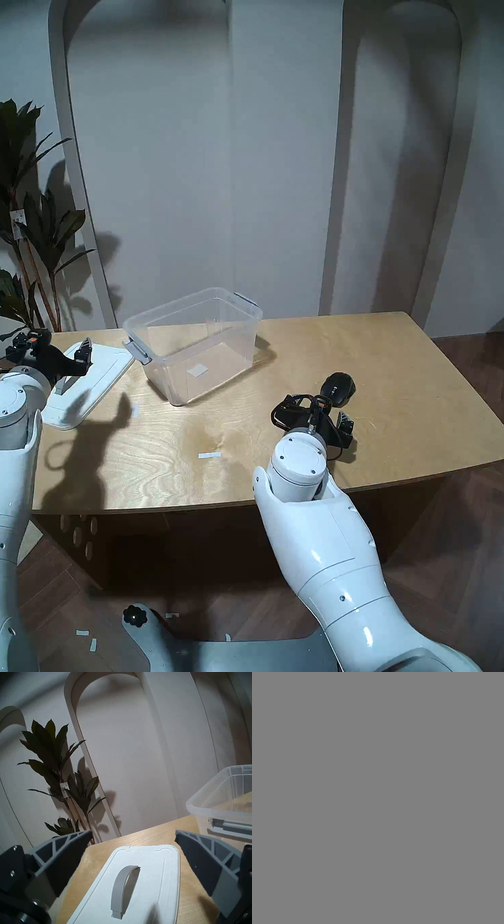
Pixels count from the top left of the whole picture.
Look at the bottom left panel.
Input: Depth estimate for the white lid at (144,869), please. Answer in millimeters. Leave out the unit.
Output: 291
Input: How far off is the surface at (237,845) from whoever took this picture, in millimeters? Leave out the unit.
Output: 153
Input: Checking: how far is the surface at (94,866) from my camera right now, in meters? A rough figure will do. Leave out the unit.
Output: 0.38
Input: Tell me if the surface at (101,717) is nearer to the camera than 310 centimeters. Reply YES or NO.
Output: YES
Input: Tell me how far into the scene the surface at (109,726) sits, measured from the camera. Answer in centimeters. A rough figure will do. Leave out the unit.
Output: 128
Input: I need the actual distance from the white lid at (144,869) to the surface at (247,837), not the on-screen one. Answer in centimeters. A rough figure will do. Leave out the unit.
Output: 23
